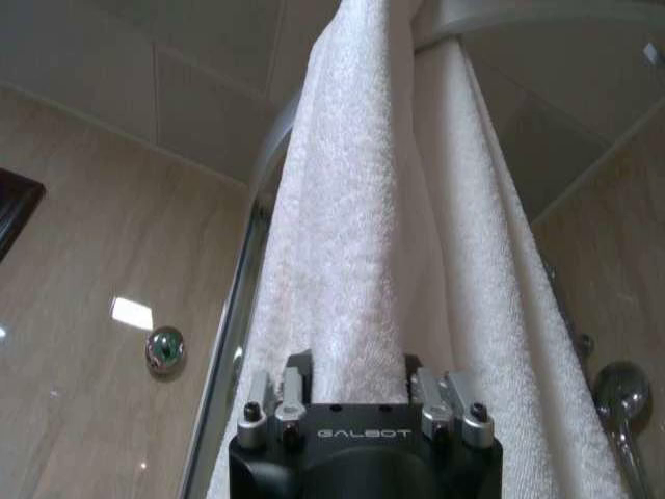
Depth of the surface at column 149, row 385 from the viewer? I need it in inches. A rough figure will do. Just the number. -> 32
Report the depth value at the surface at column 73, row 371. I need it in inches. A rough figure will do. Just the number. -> 30
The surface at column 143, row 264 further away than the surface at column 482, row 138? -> yes
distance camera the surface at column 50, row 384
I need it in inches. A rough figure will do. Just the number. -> 29
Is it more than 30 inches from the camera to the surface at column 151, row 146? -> yes
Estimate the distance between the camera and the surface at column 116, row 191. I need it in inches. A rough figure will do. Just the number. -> 37
